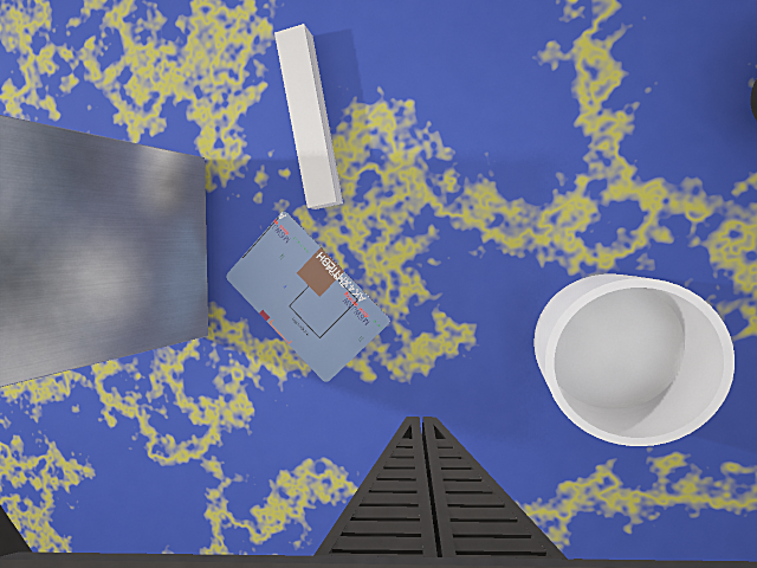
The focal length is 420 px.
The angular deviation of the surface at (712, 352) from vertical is 2°.
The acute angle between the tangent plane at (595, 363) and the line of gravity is 90°.
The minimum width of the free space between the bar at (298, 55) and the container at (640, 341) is 118 millimetres.
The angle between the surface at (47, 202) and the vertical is 17°.
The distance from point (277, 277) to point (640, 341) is 189 millimetres.
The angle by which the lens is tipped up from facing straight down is 13°.
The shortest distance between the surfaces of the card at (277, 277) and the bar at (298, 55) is 13 millimetres.
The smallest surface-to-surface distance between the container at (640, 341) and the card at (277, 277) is 76 millimetres.
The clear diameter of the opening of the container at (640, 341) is 65 millimetres.
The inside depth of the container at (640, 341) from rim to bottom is 28 millimetres.
